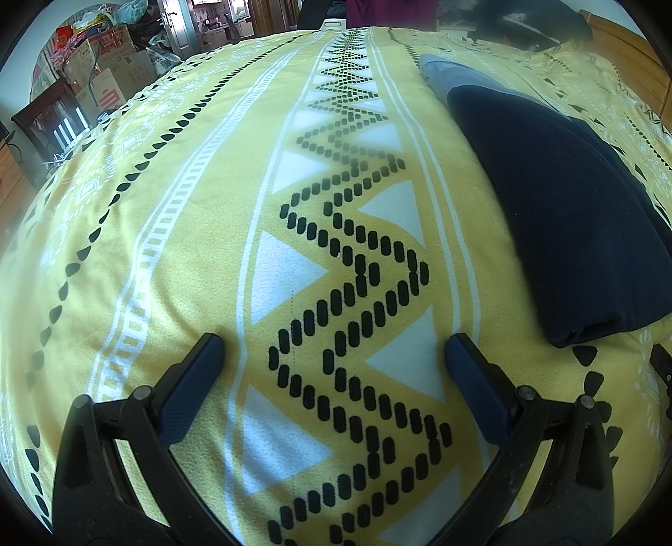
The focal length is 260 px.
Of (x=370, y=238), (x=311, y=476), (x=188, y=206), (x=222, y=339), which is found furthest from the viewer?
(x=188, y=206)

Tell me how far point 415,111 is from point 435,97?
6.0 cm

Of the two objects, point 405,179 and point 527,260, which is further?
point 405,179

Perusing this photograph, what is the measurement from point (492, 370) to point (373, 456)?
4.7cm

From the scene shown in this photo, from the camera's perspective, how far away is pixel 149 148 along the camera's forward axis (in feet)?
0.669

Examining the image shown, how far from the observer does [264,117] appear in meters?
0.199

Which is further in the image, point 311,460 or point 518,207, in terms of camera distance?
point 518,207

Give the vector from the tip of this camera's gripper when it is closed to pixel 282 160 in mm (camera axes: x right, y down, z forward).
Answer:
(-31, -104, 23)

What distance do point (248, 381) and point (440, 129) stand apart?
0.207m

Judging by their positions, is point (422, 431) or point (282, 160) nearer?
point (422, 431)

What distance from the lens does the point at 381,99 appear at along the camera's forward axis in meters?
0.206

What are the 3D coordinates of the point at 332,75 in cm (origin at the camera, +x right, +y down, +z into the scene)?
(0.1, -24.4, 26.3)

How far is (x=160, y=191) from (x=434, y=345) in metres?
0.193

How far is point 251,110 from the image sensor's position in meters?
0.215

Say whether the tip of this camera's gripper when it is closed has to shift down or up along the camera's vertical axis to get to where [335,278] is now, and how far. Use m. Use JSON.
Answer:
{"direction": "up", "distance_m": 0.031}

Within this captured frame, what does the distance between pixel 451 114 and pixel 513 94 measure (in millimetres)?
78

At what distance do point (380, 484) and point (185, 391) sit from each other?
0.069m

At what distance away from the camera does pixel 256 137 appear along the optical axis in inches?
6.98

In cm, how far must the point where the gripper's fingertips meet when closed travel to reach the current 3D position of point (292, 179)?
8.9

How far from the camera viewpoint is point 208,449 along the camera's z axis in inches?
2.65

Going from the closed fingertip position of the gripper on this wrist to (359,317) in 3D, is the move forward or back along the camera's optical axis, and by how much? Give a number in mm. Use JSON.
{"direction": "back", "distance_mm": 35}

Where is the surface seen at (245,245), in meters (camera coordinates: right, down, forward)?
(-0.041, -0.011, 0.116)

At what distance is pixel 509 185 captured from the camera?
0.376 feet

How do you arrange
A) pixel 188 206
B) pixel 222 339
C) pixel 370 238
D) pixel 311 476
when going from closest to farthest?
pixel 311 476
pixel 222 339
pixel 370 238
pixel 188 206

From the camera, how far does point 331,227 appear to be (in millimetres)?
119

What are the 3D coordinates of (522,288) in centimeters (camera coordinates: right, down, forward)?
(8.7, 0.9, 9.5)

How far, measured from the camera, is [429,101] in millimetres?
203
